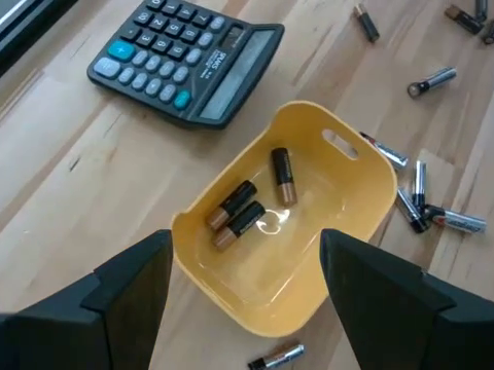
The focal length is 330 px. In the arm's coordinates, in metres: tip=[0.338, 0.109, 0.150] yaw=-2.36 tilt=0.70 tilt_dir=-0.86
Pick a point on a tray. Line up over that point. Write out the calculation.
Tray: pixel (301, 299)
Where the gripper would land: (223, 283)
Error right in the image ≈ 0.053 m
Error up in the image ≈ -0.013 m
Image right, in the arm's axes = (cos(yaw), sin(yaw)) = (cos(-2.36), sin(-2.36)) = (-0.710, -0.704)
Image up, in the arm's axes = (-sin(yaw), cos(yaw)) = (0.704, -0.710)
Move = error right × image right + error up × image up = 0.053 × (-0.710, -0.704) + (-0.013) × (0.704, -0.710) = (-0.047, -0.028) m
Goal = tip + move = (0.338, 0.109) + (-0.047, -0.028) = (0.291, 0.081) m
Distance to move = √((-0.047)² + (-0.028)²) = 0.055 m
Already lined up (within 0.02 m)? 0.055 ≥ 0.02, so no
